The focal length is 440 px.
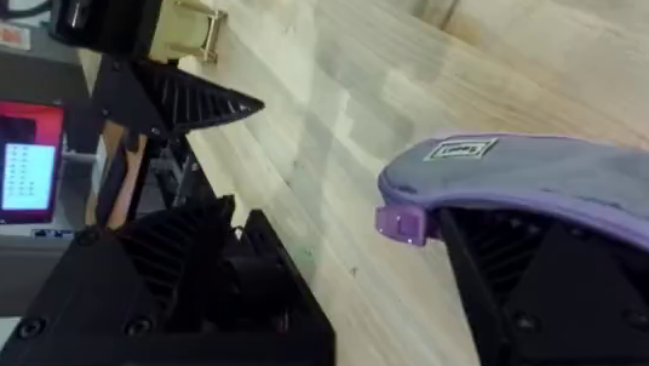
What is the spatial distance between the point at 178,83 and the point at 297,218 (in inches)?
9.93

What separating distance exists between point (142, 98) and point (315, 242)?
0.253 metres

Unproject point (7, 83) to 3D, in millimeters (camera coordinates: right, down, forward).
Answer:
(-1909, -605, 2668)

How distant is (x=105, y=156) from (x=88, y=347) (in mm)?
2028

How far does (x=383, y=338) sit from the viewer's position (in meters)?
0.386

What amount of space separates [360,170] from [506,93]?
0.515ft

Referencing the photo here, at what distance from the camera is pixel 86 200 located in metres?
2.409

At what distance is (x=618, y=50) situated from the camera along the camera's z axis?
245 millimetres

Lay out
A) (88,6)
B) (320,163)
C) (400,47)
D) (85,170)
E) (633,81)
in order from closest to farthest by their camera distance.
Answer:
1. (633,81)
2. (88,6)
3. (400,47)
4. (320,163)
5. (85,170)

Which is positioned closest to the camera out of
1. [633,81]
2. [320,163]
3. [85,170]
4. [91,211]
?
[633,81]

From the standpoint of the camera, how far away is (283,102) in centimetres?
53.4

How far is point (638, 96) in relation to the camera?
236mm

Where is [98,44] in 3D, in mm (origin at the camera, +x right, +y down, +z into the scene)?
(-139, -86, 271)

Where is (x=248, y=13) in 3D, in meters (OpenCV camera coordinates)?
(-0.108, -0.241, 0.623)

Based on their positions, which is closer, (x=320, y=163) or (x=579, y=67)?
(x=579, y=67)

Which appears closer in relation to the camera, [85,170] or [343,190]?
[343,190]

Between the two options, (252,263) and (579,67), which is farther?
(252,263)

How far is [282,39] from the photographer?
1.783 ft

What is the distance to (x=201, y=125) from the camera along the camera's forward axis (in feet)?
0.930

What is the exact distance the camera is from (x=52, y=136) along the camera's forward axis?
1833 millimetres

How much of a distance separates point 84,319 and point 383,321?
307 mm

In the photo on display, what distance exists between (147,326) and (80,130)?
2533mm

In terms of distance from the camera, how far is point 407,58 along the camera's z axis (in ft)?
1.226
